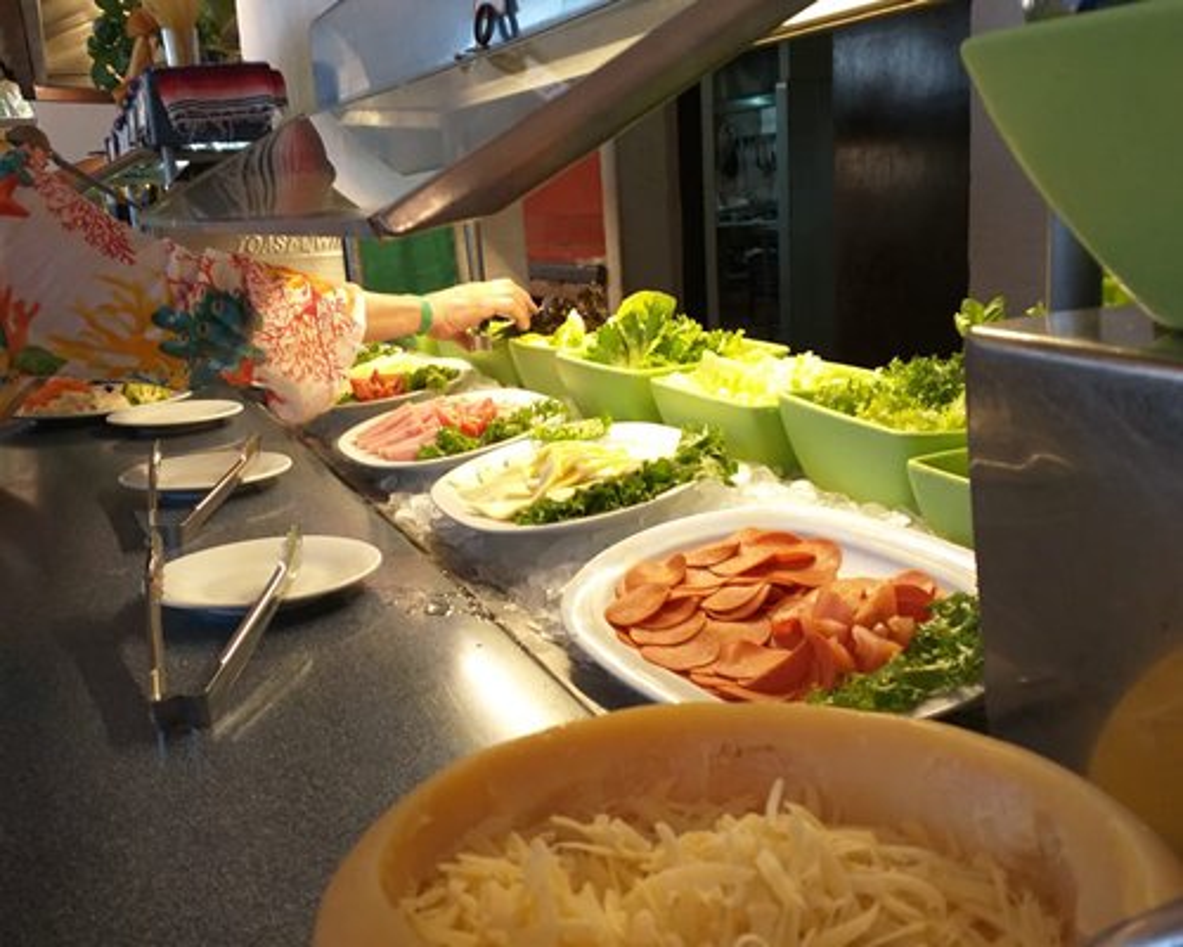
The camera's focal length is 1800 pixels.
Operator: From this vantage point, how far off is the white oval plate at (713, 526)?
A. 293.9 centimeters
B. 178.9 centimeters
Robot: B
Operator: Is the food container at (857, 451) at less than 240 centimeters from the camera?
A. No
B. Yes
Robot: B
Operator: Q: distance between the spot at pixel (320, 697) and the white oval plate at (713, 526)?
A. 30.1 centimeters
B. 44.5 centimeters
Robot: B
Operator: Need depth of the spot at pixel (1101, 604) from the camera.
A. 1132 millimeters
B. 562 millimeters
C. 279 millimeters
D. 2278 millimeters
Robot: A
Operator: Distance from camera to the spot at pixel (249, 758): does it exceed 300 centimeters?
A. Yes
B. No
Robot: B
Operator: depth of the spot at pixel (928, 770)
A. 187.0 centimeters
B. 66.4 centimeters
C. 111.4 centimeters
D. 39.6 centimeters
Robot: C
